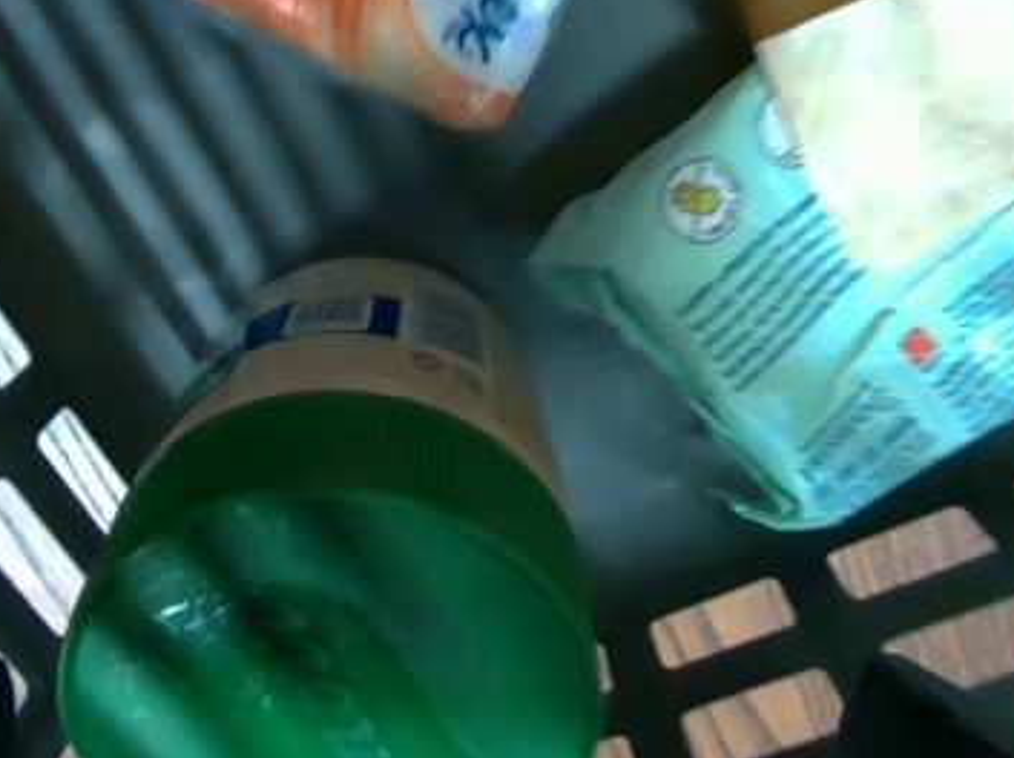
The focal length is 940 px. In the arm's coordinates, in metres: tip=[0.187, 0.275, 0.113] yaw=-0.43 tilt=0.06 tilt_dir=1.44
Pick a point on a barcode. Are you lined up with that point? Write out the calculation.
Barcode: at (449, 328)
Spot straight below the gripper: (408, 677)
Gap right in the image ≈ 0.005 m
Gap up in the image ≈ 0.021 m
Image right, in the arm's axes = (cos(yaw), sin(yaw)) = (cos(-0.43), sin(-0.43)) = (0.909, -0.417)
Image up, in the arm's axes = (-sin(yaw), cos(yaw)) = (0.417, 0.909)
Move = gap right · image right + gap up · image up = 0.005 · (0.909, -0.417) + 0.021 · (0.417, 0.909) = (0.013, 0.017) m
Target = tip + move = (0.187, 0.275) + (0.013, 0.017) = (0.200, 0.292) m
Length of the move = √(0.013² + 0.017²) = 0.021 m
Lined up (within 0.02 m)? 0.021 ≥ 0.02, so no
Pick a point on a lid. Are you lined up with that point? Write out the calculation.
Lid: at (328, 681)
Spot straight below the gripper: (408, 677)
Gap right in the image ≈ -0.009 m
Gap up in the image ≈ -0.001 m
Image right, in the arm's axes = (cos(yaw), sin(yaw)) = (cos(-0.43), sin(-0.43)) = (0.909, -0.417)
Image up, in the arm's axes = (-sin(yaw), cos(yaw)) = (0.417, 0.909)
Move = gap right · image right + gap up · image up = -0.009 · (0.909, -0.417) + (-0.001) · (0.417, 0.909) = (-0.009, 0.003) m
Target = tip + move = (0.187, 0.275) + (-0.009, 0.003) = (0.178, 0.278) m
Length of the move = √((-0.009)² + 0.003²) = 0.009 m
Lined up (within 0.02 m)? 0.009 < 0.02, so yes
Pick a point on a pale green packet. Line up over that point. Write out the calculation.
Pale green packet: at (851, 366)
Spot straight below the gripper: (408, 677)
Gap right in the image ≈ 0.070 m
Gap up in the image ≈ 0.011 m
Image right, in the arm's axes = (cos(yaw), sin(yaw)) = (cos(-0.43), sin(-0.43)) = (0.909, -0.417)
Image up, in the arm's axes = (-sin(yaw), cos(yaw)) = (0.417, 0.909)
Move = gap right · image right + gap up · image up = 0.070 · (0.909, -0.417) + 0.011 · (0.417, 0.909) = (0.068, -0.019) m
Target = tip + move = (0.187, 0.275) + (0.068, -0.019) = (0.255, 0.256) m
Length of the move = √(0.068² + (-0.019)²) = 0.071 m
Already lined up (within 0.02 m)? 0.071 ≥ 0.02, so no
